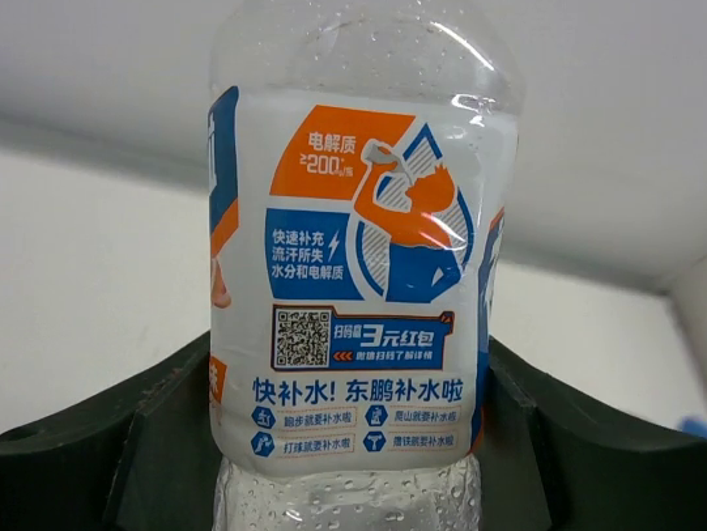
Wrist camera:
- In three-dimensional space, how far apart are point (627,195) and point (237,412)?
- Around 710 mm
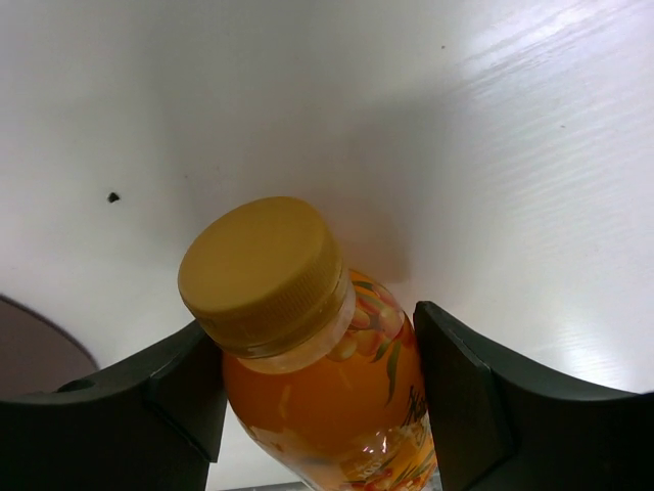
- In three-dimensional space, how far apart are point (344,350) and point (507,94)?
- Around 76 mm
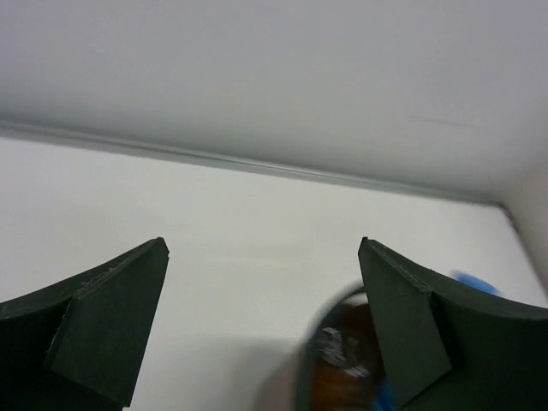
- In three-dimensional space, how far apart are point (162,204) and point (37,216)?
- Around 173 mm
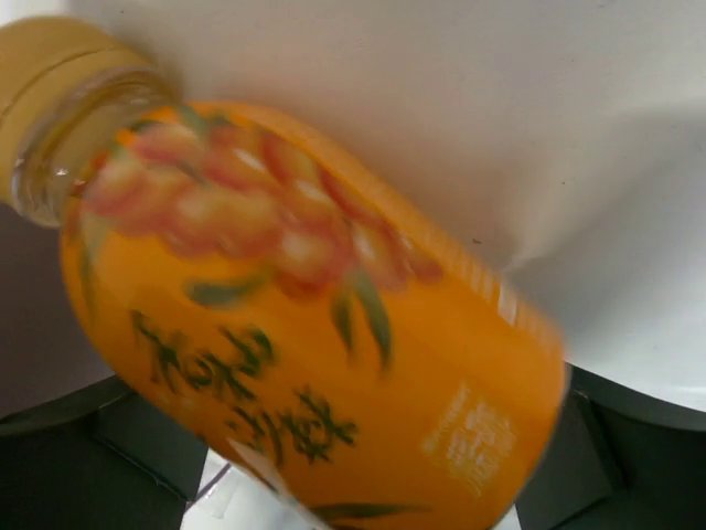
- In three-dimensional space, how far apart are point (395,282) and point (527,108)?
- Around 39 mm
